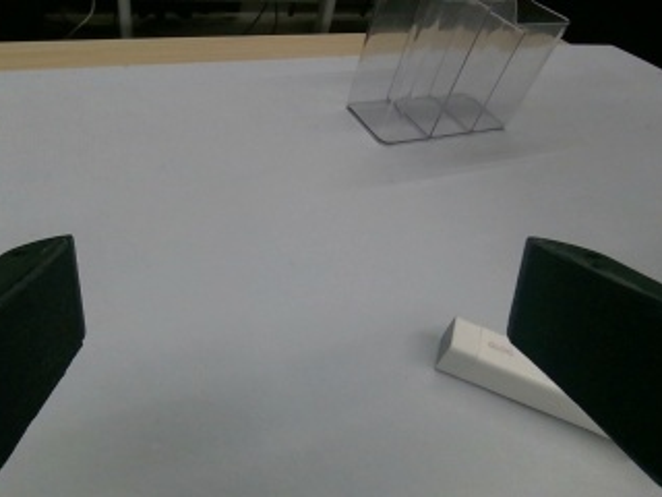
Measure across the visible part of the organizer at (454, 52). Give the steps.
Physical size ~ 13.6 cm
Edges: (356, 71), (538, 71)
Size in pixels = 538 - 356 = 182 px
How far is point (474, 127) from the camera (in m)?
0.354
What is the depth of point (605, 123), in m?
0.406
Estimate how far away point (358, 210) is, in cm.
27.7
